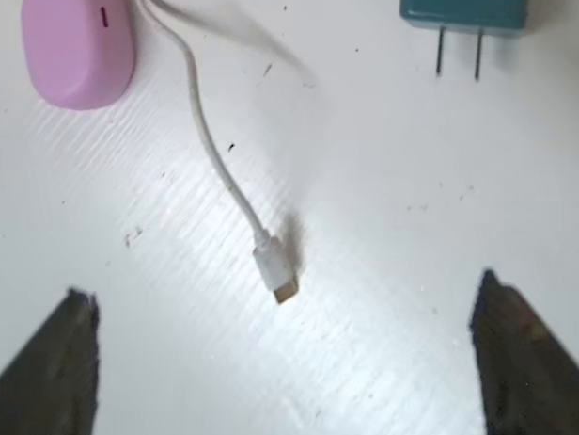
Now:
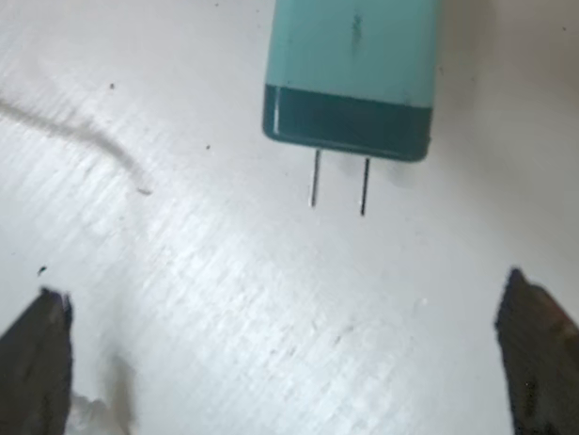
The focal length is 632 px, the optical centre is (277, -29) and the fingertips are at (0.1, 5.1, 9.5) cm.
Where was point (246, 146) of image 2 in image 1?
[385, 46]
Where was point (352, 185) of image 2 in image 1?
[467, 71]
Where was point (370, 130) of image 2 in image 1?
[481, 7]
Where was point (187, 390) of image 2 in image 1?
[344, 233]
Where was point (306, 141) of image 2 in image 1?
[433, 18]
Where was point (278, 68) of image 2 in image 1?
out of view
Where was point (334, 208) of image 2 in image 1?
[455, 90]
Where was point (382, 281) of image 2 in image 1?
[495, 147]
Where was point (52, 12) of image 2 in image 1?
out of view
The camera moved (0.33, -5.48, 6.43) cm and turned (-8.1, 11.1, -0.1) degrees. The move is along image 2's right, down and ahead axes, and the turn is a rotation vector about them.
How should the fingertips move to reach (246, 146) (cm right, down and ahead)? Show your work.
Same point in image 1: (385, 46)
Lens distortion: small
Without the rotation = (385, 46) rotated by (8.1, -11.1, 0.1) degrees = (261, -44)
Parallax in y = -44 - 146 = -190 px
Pixels from centre = -44 - (-29) = -15 px
Depth = (focal length * move down - pixels from centre * move ahead) / parallax = (632 * (-5.48) - (-15) * 6.43) / (-190) = (-3463.36 - (-96.45)) / (-190) = -3366.91 / (-190) = 17.7 cm
Right of the camera ~ -0.9 cm
Down from the camera ~ 4.6 cm
Offset = (right, down, depth) - fingertips = (-0.9, 4.6, 17.7) - (0.1, 5.1, 9.5) = (-1.0, -0.5, 8.2) cm
Is that point where the fingertips would close? no
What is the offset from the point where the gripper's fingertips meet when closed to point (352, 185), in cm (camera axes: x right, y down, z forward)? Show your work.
Same point in image 1: (467, 71)
Lens distortion: small
Without the rotation = (467, 71) rotated by (8.1, -11.1, 0.1) degrees = (338, -21)
Parallax in y = -21 - 185 = -206 px
Pixels from centre = -21 - (-29) = 8 px
Depth = (focal length * move down - pixels from centre * move ahead) / parallax = (632 * (-5.48) - 8 * 6.43) / (-206) = (-3463.36 - 51.44) / (-206) = -3514.8 / (-206) = 17.1 cm
Right of the camera ~ 2.0 cm
Down from the camera ~ 5.4 cm
Offset = (right, down, depth) - fingertips = (2.0, 5.4, 17.1) - (0.1, 5.1, 9.5) = (1.9, 0.3, 7.6) cm
Is that point where the fingertips would close? no
